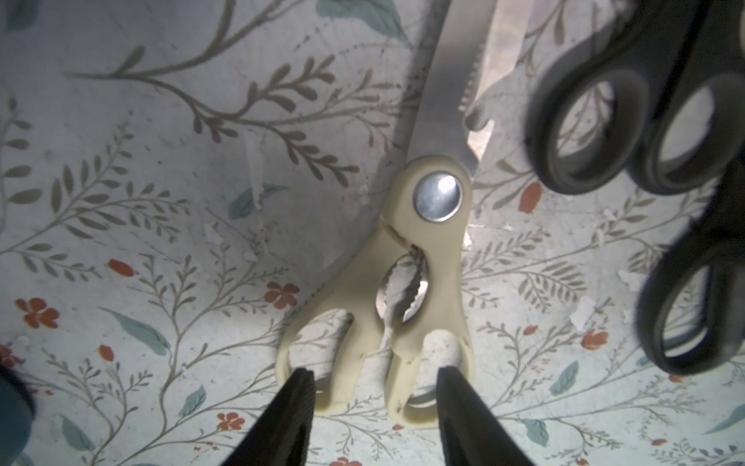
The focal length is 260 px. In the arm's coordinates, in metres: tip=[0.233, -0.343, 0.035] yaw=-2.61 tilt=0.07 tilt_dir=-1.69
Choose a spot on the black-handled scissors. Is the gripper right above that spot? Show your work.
Black-handled scissors: pixel (676, 52)
Spot straight below the gripper: (370, 336)
Error right in the image ~ 0.084 m
Error up in the image ~ 0.098 m
Image right, in the arm's axes = (cos(yaw), sin(yaw)) = (cos(-2.61), sin(-2.61)) = (-0.862, -0.507)
Image up, in the arm's axes = (-sin(yaw), cos(yaw)) = (0.507, -0.862)
Move = error right * image right + error up * image up = 0.084 * (-0.862, -0.507) + 0.098 * (0.507, -0.862) = (-0.023, -0.127) m
Target = tip + move = (0.233, -0.343) + (-0.023, -0.127) = (0.210, -0.470) m
Distance to move = sqrt((-0.023)**2 + (-0.127)**2) = 0.129 m
Lined up (within 0.02 m)? 0.129 >= 0.02, so no
